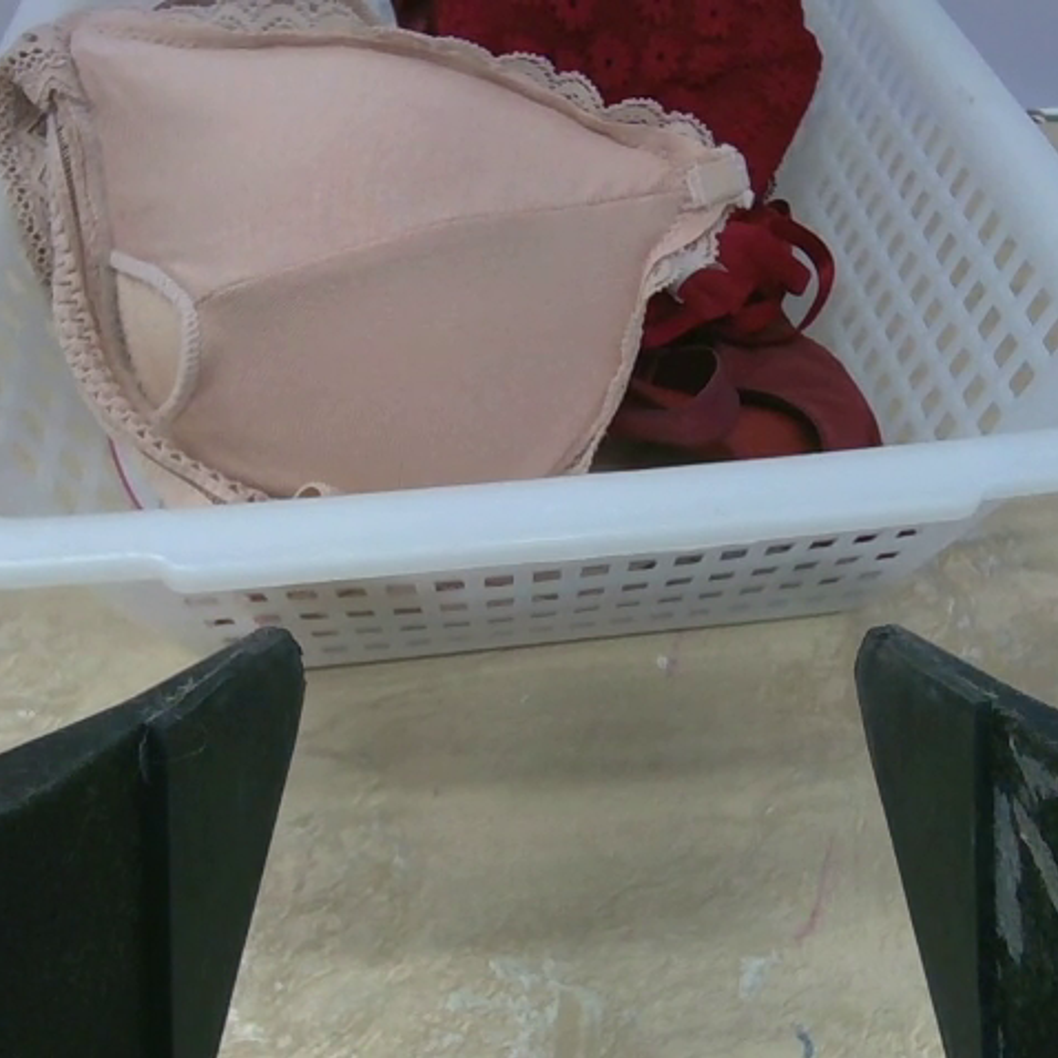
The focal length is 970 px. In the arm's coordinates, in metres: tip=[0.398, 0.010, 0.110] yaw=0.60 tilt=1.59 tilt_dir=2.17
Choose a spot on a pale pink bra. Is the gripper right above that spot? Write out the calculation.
Pale pink bra: pixel (359, 226)
Where the gripper would land: (578, 889)
Gap right in the picture ~ -0.045 m
Gap up in the picture ~ 0.092 m
Picture right, in the arm's axes = (cos(yaw), sin(yaw)) = (cos(0.60), sin(0.60)) = (0.825, 0.565)
Picture up, in the arm's axes = (-sin(yaw), cos(yaw)) = (-0.565, 0.825)
Move = gap right * picture right + gap up * picture up = -0.045 * (0.825, 0.565) + 0.092 * (-0.565, 0.825) = (-0.089, 0.050) m
New position = tip + move = (0.398, 0.010) + (-0.089, 0.050) = (0.309, 0.060) m
Length of the move = sqrt((-0.089)**2 + 0.050**2) = 0.102 m
Lined up (within 0.02 m)? 0.102 >= 0.02, so no
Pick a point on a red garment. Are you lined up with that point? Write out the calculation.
Red garment: pixel (718, 56)
Where the gripper would land: (578, 889)
Gap right in the picture ~ 0.044 m
Gap up in the picture ~ 0.244 m
Picture right, in the arm's axes = (cos(yaw), sin(yaw)) = (cos(0.60), sin(0.60)) = (0.825, 0.565)
Picture up, in the arm's axes = (-sin(yaw), cos(yaw)) = (-0.565, 0.825)
Move = gap right * picture right + gap up * picture up = 0.044 * (0.825, 0.565) + 0.244 * (-0.565, 0.825) = (-0.102, 0.226) m
New position = tip + move = (0.398, 0.010) + (-0.102, 0.226) = (0.296, 0.236) m
Length of the move = sqrt((-0.102)**2 + 0.226**2) = 0.248 m
Lined up (within 0.02 m)? 0.248 >= 0.02, so no
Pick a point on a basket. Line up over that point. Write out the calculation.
Basket: pixel (997, 322)
Where the gripper would land: (578, 889)
Gap right in the picture ~ 0.105 m
Gap up in the picture ~ 0.114 m
Picture right, in the arm's axes = (cos(yaw), sin(yaw)) = (cos(0.60), sin(0.60)) = (0.825, 0.565)
Picture up, in the arm's axes = (-sin(yaw), cos(yaw)) = (-0.565, 0.825)
Move = gap right * picture right + gap up * picture up = 0.105 * (0.825, 0.565) + 0.114 * (-0.565, 0.825) = (0.022, 0.153) m
New position = tip + move = (0.398, 0.010) + (0.022, 0.153) = (0.420, 0.163) m
Length of the move = sqrt(0.022**2 + 0.153**2) = 0.155 m
Already lined up (within 0.02 m)? 0.155 >= 0.02, so no
